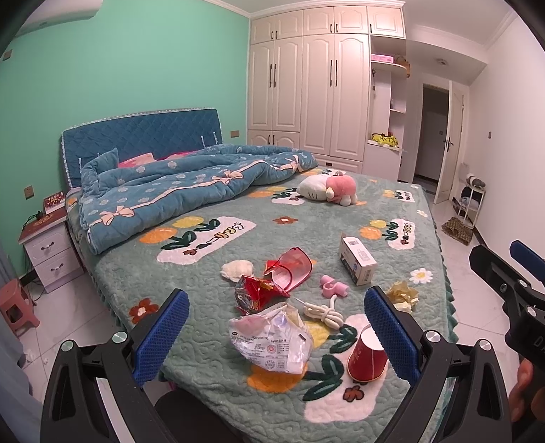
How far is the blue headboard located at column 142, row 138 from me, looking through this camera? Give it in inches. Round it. 63
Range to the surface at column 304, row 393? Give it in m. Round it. 0.25
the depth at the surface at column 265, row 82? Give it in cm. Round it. 245
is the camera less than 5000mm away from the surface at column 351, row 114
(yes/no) Yes.
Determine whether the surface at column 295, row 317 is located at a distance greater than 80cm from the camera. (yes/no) No.
